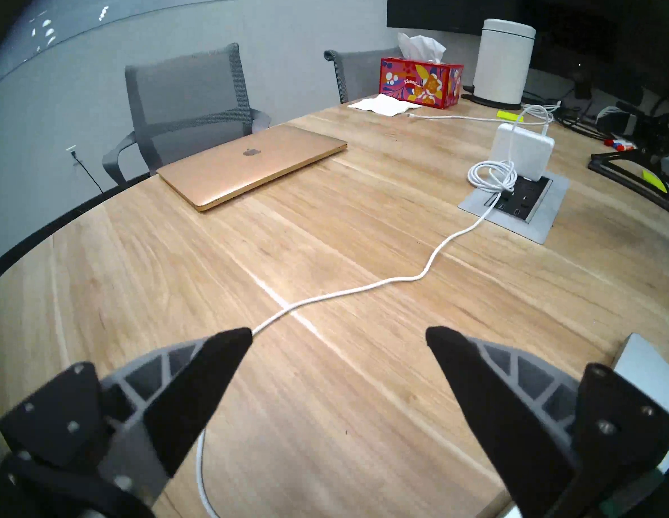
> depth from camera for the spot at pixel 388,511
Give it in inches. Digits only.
5.6
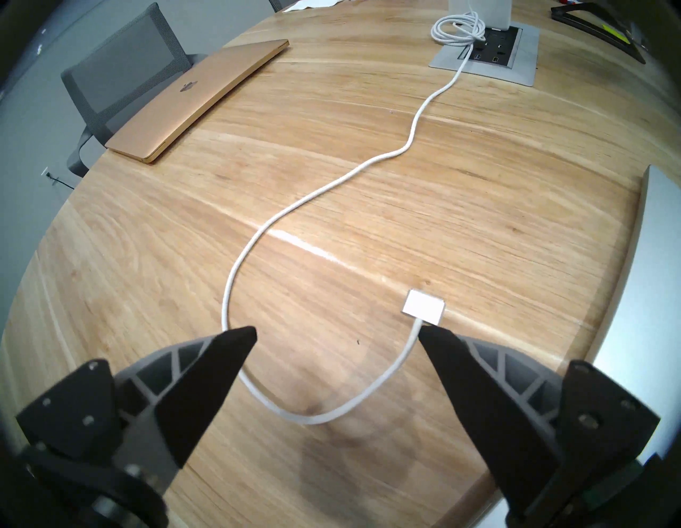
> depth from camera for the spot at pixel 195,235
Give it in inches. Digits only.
8.6
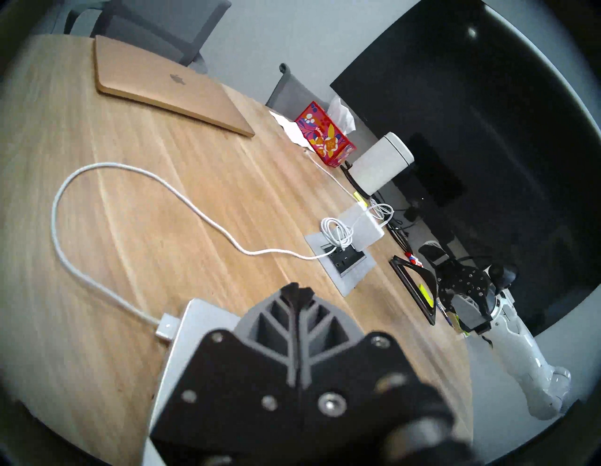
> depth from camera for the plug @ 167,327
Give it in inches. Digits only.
5.7
